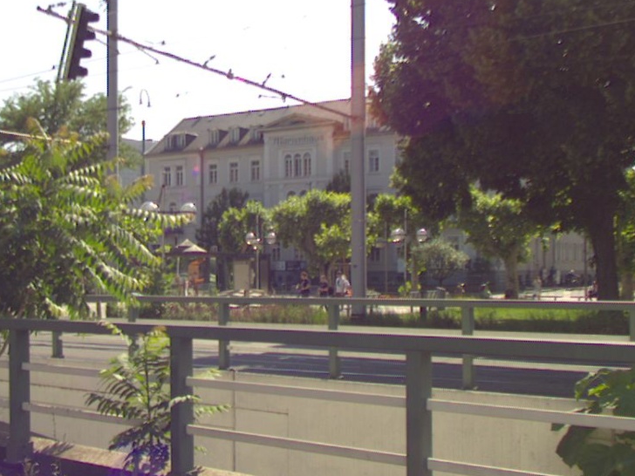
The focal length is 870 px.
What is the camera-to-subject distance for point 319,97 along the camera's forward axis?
20348mm

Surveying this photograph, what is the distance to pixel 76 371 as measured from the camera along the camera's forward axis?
37.7 ft

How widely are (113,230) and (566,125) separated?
17011 mm

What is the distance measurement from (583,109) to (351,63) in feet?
17.4

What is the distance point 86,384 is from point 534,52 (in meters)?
13.2

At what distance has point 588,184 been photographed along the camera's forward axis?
25.0m

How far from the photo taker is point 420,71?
81.3 ft

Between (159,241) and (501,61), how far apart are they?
1513 centimetres

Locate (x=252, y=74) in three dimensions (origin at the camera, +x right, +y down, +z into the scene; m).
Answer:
(-1.35, -3.21, 17.75)

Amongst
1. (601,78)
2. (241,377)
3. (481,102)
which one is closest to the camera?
(241,377)

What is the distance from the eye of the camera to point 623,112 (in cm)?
2057

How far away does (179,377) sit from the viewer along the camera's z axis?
10.6 meters

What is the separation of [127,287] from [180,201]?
94 cm

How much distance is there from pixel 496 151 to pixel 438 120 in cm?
198

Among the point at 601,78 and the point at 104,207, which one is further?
the point at 601,78

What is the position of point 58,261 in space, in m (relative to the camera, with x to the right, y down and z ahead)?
(-2.03, 0.18, 6.63)

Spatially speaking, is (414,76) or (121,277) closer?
(121,277)

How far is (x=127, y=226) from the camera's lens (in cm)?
697

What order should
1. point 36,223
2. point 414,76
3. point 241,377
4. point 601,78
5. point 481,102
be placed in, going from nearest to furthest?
point 36,223 → point 241,377 → point 601,78 → point 481,102 → point 414,76

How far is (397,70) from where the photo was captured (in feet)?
80.2

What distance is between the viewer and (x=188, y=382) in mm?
10539

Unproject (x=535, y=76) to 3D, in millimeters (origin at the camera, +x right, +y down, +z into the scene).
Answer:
(4630, -3457, 20691)
